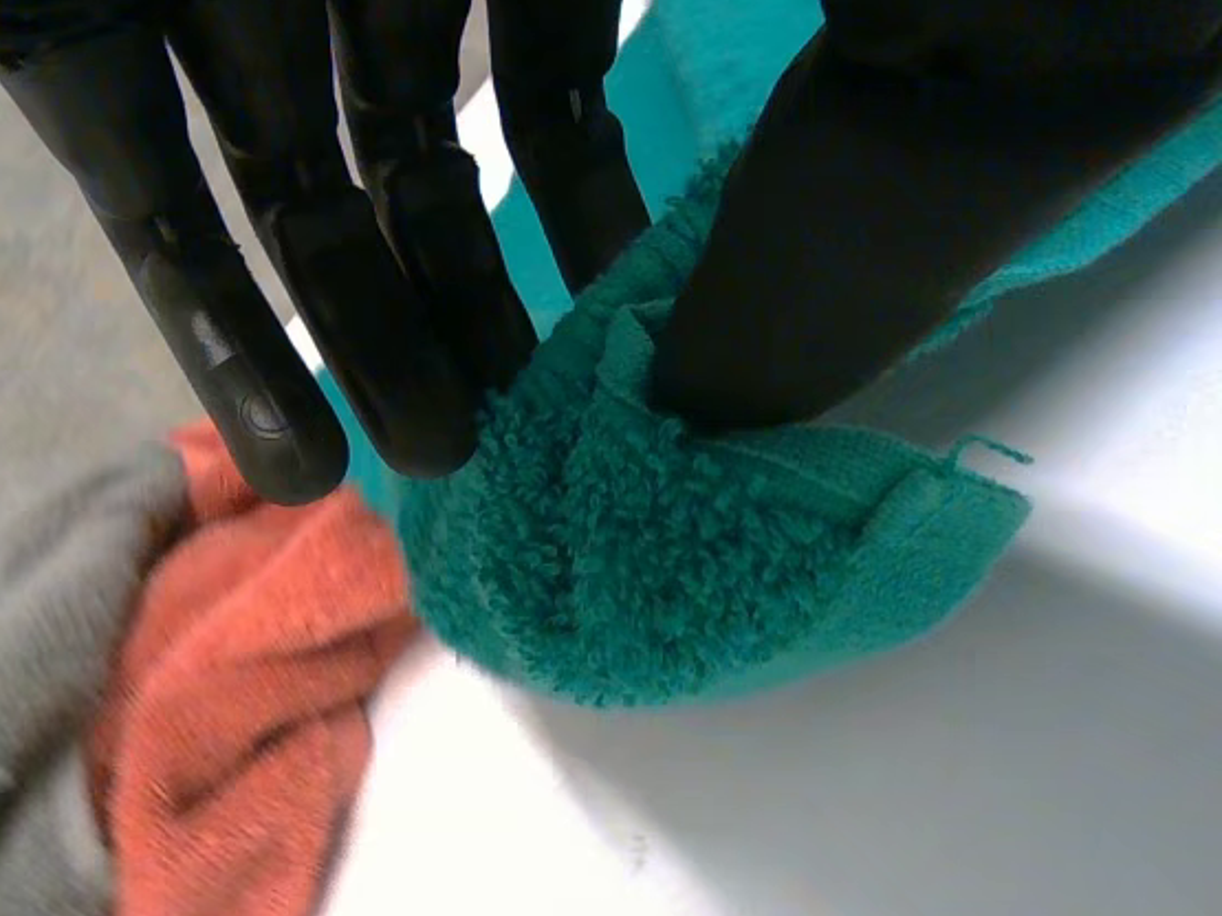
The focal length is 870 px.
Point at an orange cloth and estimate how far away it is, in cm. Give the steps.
Location: (232, 738)
Edge pixels: (104, 708), (360, 780)
Size in the image = √((360 − 104)² + (780 − 708)²) = 266 px
Actual size ≈ 6.9 cm
Distance from the camera = focal length × actual size / size in the image = 870 × 6.9 / 266 = 22.6 cm
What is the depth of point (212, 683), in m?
0.223
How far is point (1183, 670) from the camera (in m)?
0.125
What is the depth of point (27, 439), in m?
0.618
